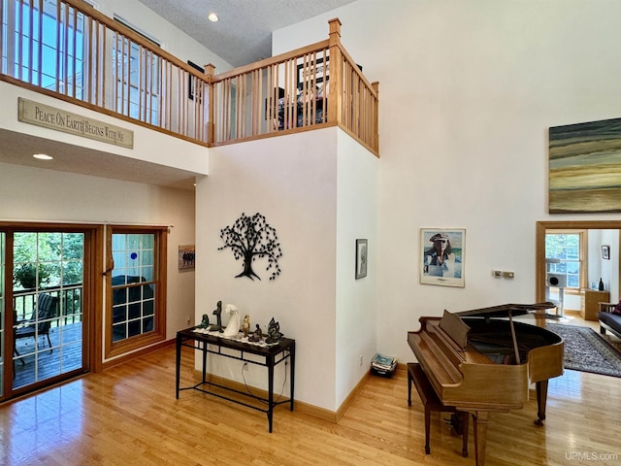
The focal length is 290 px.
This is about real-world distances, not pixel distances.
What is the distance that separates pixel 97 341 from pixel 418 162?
5.15 m

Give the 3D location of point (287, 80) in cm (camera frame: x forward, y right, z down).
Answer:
(343, -27, -179)

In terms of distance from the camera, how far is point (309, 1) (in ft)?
15.4

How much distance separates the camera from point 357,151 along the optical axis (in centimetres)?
356

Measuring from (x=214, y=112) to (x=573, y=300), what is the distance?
8.65 meters

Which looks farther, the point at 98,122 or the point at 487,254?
the point at 487,254

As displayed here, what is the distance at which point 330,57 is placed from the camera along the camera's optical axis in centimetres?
308

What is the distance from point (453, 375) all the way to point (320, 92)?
3.57 metres

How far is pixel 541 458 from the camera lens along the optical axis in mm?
2500

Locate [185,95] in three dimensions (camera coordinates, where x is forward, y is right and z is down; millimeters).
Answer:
(3709, -1581, -1741)

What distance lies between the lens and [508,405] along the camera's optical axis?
7.00ft

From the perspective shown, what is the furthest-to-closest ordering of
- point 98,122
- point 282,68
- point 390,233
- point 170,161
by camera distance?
point 282,68, point 390,233, point 170,161, point 98,122

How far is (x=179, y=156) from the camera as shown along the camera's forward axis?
3.48 m

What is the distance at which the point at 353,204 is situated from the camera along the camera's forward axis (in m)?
3.45

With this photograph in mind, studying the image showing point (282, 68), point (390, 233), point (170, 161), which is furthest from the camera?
point (282, 68)

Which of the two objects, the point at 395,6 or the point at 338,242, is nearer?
the point at 338,242

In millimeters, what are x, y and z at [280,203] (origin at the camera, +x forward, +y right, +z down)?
(3348, -339, -339)

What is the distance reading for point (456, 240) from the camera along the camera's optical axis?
153 inches

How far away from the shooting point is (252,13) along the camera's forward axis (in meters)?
4.95

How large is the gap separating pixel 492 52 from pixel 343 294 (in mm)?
3617

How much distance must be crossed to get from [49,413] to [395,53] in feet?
20.4

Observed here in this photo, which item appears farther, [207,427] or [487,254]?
[487,254]

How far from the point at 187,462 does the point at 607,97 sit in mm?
5589
